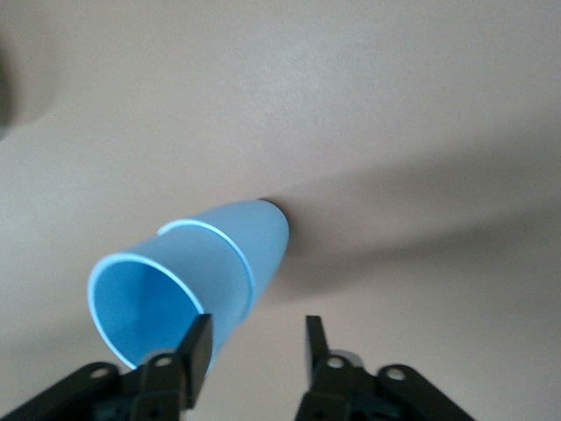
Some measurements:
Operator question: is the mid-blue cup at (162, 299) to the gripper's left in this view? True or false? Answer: true
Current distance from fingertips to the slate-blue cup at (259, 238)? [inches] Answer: 3 inches
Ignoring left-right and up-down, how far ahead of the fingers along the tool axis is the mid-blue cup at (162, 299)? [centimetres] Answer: 6 centimetres
